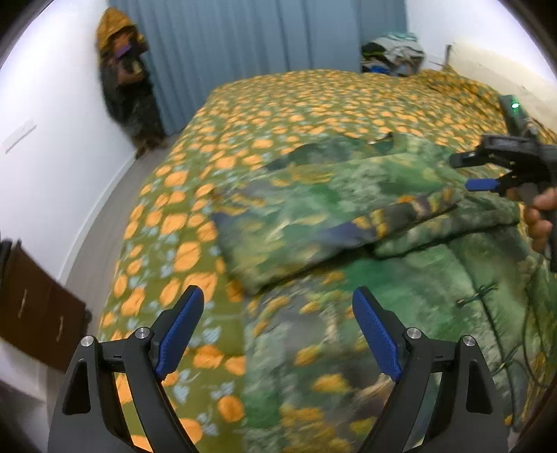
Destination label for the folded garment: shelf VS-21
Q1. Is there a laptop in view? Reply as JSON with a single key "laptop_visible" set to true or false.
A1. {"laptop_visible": false}

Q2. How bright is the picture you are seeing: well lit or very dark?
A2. Well lit

Q3. Let me know the depth of point (351, 60). Tell me briefly.
A3. Its depth is about 1.513 metres.

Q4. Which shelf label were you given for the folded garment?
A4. VS-21

Q5. Distance of point (119, 87) relative to the large green landscape-print jacket seen at (348, 216)? Tell me briefly.
A5. About 1.918 metres.

Q6. What distance separates point (322, 54) from point (301, 117)? Tell me briefly.
A6. I'd say 1.699 metres.

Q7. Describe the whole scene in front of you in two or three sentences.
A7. A large dark green printed piece of clothing is spread over a yellow-orange patterned cover. Two black gripper fingers reach in from the bottom, and another dark gripper is visible at the right edge. Behind are pale walls and a grey-blue panelled surface, with something dark hanging at the upper left.

Q8. what is distance of the large green landscape-print jacket seen at (348, 216) to the camera
Tell me briefly.
A8. Its depth is about 0.224 metres.

